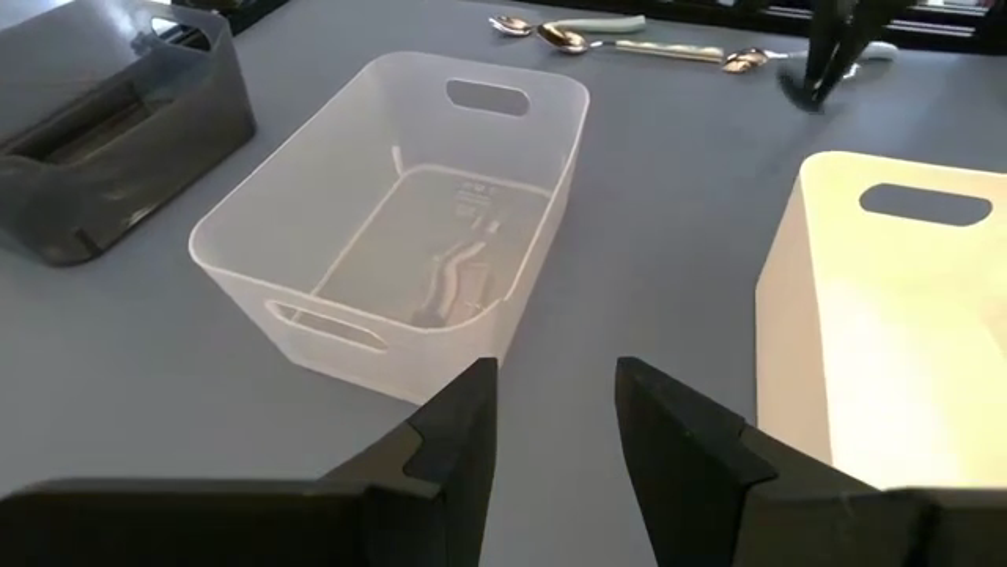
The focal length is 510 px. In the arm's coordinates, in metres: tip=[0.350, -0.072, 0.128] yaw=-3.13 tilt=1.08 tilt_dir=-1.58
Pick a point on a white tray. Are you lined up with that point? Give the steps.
White tray: pixel (897, 300)
Spot straight below the gripper: (525, 553)
Error right in the image ≈ 0.212 m
Error up in the image ≈ 0.128 m
Image right, in the arm's axes = (cos(yaw), sin(yaw)) = (cos(-3.13), sin(-3.13)) = (-1.000, -0.012)
Image up, in the arm's axes = (-sin(yaw), cos(yaw)) = (0.012, -1.000)
Move = error right × image right + error up × image up = 0.212 × (-1.000, -0.012) + 0.128 × (0.012, -1.000) = (-0.210, -0.131) m
Target = tip + move = (0.350, -0.072) + (-0.210, -0.131) = (0.140, -0.203) m
Length of the move = √((-0.210)² + (-0.131)²) = 0.248 m
Lined up (within 0.02 m)? 0.248 ≥ 0.02, so no
